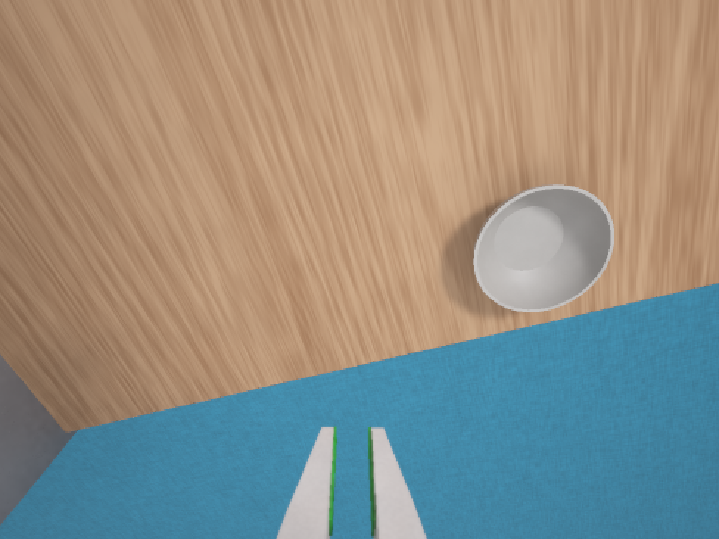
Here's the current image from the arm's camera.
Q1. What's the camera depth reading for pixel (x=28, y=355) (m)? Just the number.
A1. 0.465

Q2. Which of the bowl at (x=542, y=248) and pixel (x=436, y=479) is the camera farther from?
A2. pixel (x=436, y=479)

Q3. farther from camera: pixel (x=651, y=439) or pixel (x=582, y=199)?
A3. pixel (x=651, y=439)

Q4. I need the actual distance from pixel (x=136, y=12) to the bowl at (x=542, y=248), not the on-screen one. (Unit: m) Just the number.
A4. 0.402

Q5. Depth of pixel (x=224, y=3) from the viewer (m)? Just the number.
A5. 0.330

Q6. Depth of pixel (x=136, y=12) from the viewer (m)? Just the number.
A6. 0.332

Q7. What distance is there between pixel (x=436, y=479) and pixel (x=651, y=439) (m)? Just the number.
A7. 0.712

